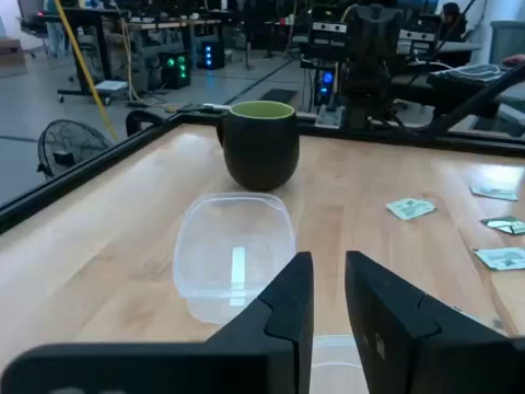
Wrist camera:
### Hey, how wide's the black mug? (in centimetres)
9.7 centimetres.

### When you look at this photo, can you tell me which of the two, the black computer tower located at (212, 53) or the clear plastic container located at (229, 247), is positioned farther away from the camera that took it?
The black computer tower.

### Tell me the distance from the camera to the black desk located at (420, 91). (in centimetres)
96.7 centimetres.

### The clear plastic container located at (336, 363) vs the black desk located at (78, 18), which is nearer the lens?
The clear plastic container.

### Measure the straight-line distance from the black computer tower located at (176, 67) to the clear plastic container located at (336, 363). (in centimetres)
440.6 centimetres.

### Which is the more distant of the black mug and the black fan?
The black fan.

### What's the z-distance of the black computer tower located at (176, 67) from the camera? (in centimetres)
408.9 centimetres.

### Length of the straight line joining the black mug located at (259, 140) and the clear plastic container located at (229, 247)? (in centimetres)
14.4 centimetres.

